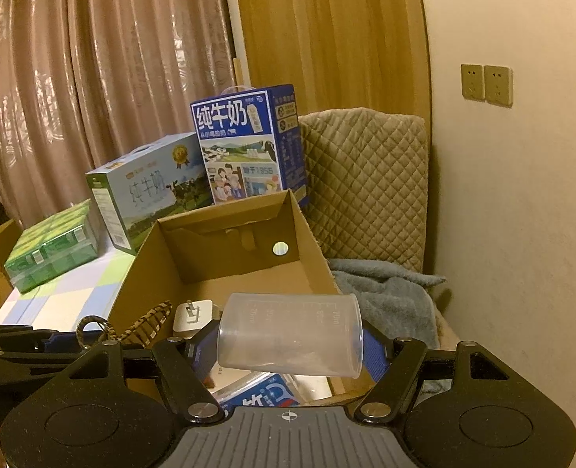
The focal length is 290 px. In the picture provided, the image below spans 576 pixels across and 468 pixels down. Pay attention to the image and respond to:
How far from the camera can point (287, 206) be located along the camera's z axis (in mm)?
433

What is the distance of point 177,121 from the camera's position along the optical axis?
135.5 centimetres

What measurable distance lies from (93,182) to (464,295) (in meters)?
1.005

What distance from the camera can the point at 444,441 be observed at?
0.040 m

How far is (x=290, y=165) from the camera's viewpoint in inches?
23.40

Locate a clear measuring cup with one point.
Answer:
(290, 335)

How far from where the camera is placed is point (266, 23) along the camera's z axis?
0.562m

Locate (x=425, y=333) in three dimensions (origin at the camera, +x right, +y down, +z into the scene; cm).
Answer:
(32.8, 23.1, 61.7)

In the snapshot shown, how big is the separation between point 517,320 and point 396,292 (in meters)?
0.330

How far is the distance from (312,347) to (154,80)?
1.540 meters

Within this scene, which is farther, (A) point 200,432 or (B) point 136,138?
(B) point 136,138

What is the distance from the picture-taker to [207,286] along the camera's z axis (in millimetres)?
457

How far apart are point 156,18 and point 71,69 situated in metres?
0.525

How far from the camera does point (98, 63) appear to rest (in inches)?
42.89

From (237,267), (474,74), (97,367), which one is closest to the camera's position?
(97,367)

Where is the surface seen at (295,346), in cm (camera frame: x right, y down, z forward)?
(0.3, 4.7, 11.6)

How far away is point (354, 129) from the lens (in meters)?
0.672

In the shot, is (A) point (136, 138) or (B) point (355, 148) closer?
(B) point (355, 148)
